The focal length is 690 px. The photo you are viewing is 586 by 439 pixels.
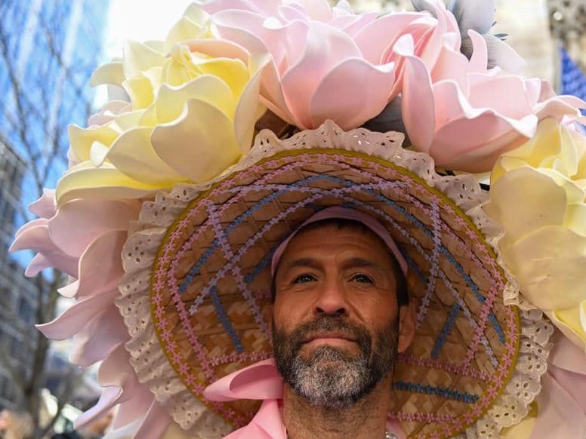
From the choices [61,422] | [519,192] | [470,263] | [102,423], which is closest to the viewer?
[519,192]

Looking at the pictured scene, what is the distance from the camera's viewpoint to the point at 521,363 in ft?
5.89

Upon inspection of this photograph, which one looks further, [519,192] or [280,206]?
[280,206]

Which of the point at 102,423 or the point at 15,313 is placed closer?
the point at 102,423

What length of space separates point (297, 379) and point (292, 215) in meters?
0.53

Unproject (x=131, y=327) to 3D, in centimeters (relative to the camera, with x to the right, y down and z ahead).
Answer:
(-44, 30, 194)

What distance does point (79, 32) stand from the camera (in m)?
14.4

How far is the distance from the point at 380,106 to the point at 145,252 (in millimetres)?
754

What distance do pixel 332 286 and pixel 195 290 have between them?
0.43 m

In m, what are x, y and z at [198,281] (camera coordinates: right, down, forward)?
(-0.28, 0.19, 2.14)

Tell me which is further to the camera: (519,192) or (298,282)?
(298,282)

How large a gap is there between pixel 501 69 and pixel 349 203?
0.68 meters

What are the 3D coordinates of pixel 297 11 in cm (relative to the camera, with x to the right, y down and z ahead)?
(1, -47, 157)

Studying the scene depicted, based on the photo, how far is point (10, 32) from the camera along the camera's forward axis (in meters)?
8.84

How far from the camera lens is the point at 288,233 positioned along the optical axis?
7.44ft

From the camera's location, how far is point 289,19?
5.15 feet

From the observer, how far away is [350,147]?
165cm

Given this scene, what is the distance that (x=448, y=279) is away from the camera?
2087mm

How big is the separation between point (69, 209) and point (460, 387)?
1.24 metres

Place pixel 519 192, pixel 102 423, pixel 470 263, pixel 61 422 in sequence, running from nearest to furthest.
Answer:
pixel 519 192
pixel 470 263
pixel 102 423
pixel 61 422

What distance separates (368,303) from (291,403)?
1.20 ft

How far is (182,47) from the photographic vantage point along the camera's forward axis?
1.57m

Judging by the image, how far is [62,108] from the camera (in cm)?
895
